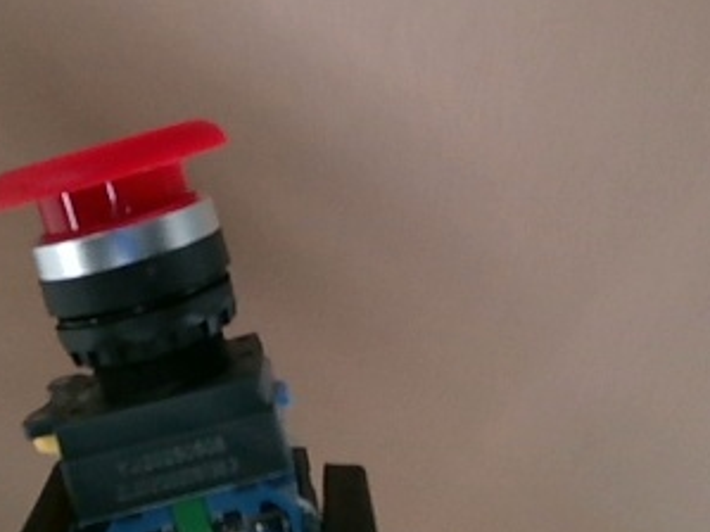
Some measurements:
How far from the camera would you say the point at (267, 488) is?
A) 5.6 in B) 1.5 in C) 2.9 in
A

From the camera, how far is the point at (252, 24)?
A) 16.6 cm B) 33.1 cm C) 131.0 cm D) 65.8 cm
B

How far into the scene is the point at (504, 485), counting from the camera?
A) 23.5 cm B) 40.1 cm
B

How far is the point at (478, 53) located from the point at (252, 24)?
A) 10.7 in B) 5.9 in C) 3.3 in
C

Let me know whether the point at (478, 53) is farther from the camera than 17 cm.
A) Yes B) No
A

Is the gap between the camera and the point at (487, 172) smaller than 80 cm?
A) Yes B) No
A

